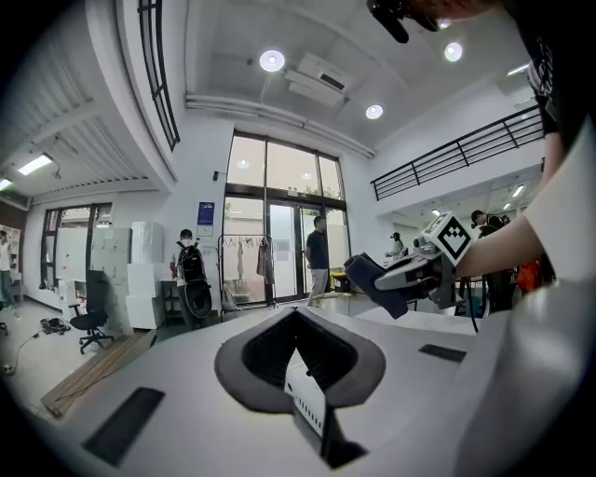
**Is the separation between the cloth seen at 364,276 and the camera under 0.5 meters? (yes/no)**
yes

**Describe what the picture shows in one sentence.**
A fisheye view shows a bright, high-ceilinged indoor space with several people standing around, tall windows and a glass door, a clothes rack, an office chair, and an arm at the right by a device with a black-and-white square marker.

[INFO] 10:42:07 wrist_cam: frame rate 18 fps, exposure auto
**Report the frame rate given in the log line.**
18 fps

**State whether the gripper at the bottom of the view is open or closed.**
It's hard to tell from this view whether the gripper is open or closed.

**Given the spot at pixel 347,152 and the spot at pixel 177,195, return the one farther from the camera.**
spot at pixel 347,152

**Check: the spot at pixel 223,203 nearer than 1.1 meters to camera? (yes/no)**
no

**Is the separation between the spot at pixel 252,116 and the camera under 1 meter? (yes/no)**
no

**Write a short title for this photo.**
Fisheye view of a bright workshop

